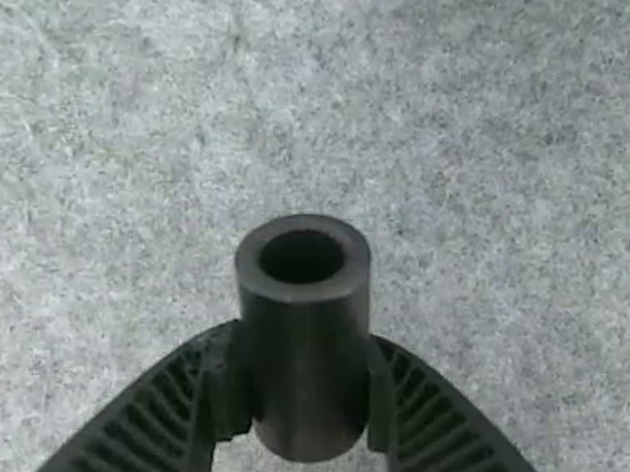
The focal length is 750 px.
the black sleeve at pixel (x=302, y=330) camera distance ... 113 millimeters
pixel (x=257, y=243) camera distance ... 122 millimeters
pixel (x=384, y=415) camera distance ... 120 millimeters
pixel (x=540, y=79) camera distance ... 243 millimeters
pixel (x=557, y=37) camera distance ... 242 millimeters
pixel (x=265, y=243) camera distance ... 122 millimeters
